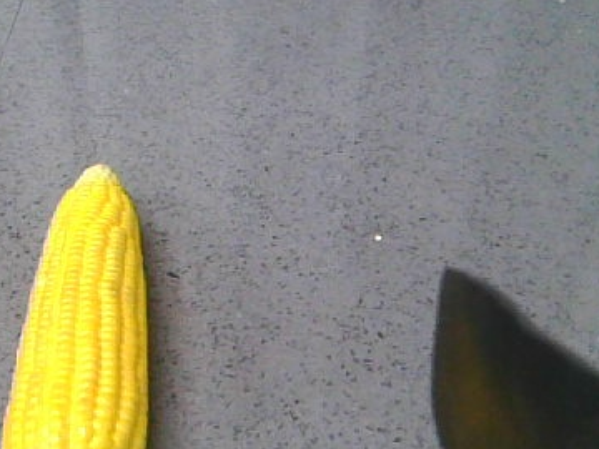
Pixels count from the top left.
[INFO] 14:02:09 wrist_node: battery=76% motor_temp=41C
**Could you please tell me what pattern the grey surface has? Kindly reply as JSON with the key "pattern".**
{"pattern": "speckled"}

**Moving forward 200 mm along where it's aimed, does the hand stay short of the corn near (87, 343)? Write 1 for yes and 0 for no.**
0

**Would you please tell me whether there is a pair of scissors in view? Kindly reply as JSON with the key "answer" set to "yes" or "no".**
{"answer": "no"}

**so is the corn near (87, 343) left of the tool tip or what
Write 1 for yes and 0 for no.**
1

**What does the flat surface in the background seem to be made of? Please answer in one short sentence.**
It seems to be made of a hard, stone-like material.

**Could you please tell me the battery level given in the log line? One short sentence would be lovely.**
The battery level is 76%.

